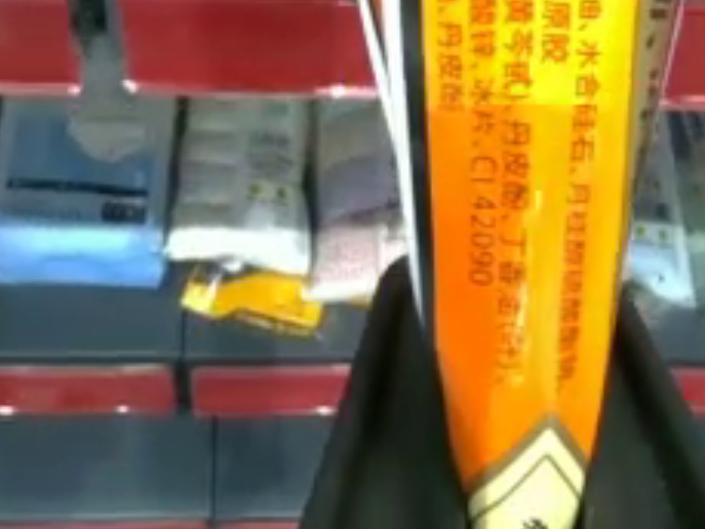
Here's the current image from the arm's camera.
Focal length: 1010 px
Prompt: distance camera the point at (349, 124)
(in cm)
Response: about 76.8 centimeters

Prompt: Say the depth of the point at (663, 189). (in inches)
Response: about 28.0 inches

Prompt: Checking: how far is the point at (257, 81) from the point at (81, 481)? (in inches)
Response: about 32.3 inches

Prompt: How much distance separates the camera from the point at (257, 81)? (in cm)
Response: about 35.6 centimeters

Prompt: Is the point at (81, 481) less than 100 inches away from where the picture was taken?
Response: yes

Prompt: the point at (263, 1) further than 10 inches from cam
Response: yes

